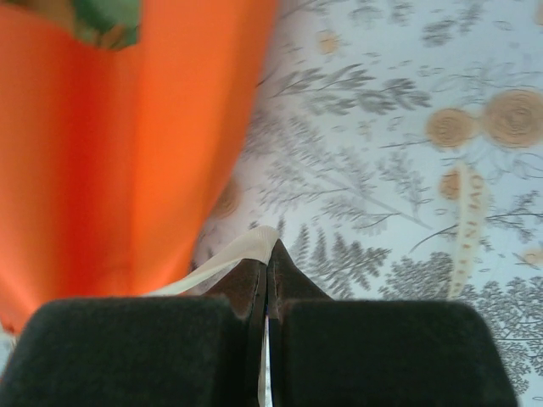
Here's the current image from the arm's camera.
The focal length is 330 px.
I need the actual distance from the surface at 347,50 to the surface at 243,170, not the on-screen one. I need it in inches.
approx 4.6 inches
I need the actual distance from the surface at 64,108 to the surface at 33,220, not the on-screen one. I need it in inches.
approx 3.1 inches
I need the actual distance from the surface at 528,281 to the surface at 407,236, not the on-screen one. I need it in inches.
approx 3.2 inches
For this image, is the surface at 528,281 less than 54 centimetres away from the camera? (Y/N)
Y
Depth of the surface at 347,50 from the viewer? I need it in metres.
Approximately 0.241 metres.
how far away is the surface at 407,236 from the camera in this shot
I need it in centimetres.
Somewhere near 23.6 centimetres.
